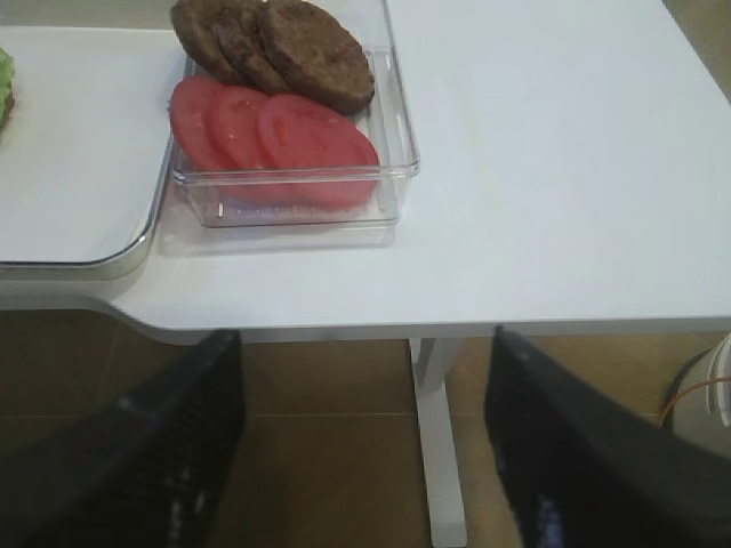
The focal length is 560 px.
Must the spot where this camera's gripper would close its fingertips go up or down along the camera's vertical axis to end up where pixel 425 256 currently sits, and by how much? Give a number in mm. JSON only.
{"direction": "up", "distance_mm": 25}

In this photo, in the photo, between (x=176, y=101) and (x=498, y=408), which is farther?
(x=176, y=101)

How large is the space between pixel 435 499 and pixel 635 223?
3.076 feet

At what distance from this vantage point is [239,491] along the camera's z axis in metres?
1.16

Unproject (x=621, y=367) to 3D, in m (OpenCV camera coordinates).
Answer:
(0.628, 0.274, 1.392)

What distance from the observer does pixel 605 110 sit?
423 mm

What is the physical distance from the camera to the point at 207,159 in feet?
0.98

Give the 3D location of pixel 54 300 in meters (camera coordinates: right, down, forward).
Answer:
(-0.169, 0.024, 0.302)

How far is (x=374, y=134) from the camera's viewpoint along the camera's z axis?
388 millimetres

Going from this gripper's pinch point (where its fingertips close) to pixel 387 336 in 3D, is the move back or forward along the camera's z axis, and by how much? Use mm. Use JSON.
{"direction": "forward", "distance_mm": 189}

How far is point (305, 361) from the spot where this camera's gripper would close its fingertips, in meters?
1.24

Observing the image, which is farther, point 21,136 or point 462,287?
point 21,136

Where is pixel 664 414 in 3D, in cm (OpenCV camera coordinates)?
(67.4, 36.1, 128.4)

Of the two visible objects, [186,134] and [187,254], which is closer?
[186,134]

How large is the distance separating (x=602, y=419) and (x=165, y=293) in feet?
0.88

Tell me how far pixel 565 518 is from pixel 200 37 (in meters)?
0.34

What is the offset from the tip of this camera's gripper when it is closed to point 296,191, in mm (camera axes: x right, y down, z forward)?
(-40, -62, 189)

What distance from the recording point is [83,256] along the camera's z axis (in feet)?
1.02

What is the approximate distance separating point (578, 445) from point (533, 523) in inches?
1.09

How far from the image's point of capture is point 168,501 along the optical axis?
0.08 m

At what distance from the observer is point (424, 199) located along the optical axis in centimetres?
35.9

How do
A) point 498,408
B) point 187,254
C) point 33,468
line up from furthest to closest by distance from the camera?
1. point 187,254
2. point 498,408
3. point 33,468

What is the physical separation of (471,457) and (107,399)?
0.81 meters

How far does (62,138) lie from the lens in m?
0.37

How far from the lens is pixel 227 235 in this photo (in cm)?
33.1

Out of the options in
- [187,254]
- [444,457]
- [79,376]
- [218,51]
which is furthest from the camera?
[79,376]

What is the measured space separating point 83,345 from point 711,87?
1.33 m
